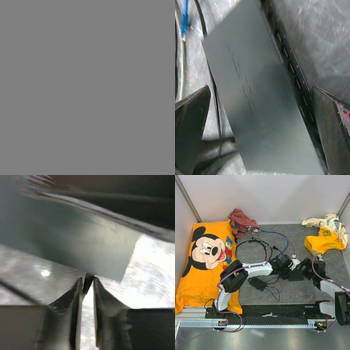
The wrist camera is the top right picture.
[request] Is the pointing axis of your fingers within 2 in of the switch at (254, 93)?
[reply] yes
[request] How far off is the switch at (254, 93) from whoever took this picture? Tell me briefly.
[reply] From where the picture was taken, the switch at (254, 93) is about 6.7 in away.
